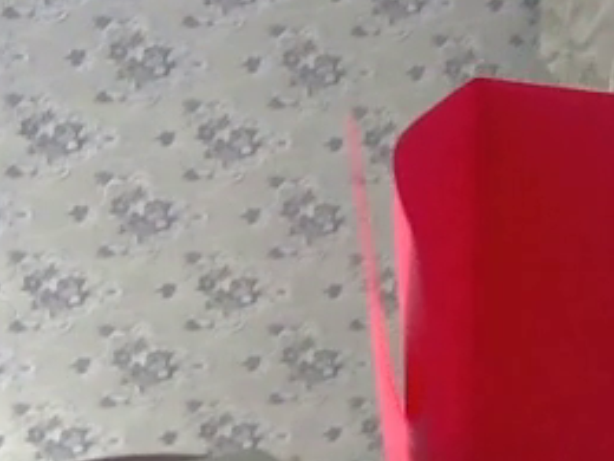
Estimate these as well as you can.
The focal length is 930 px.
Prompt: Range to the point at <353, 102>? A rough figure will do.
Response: About 72 centimeters.

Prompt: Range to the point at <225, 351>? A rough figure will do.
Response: About 71 centimeters.

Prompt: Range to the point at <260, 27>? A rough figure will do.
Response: About 72 centimeters.

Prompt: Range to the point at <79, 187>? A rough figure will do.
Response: About 71 centimeters.

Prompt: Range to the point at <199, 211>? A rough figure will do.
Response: About 71 centimeters.

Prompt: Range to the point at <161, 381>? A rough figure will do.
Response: About 71 centimeters.

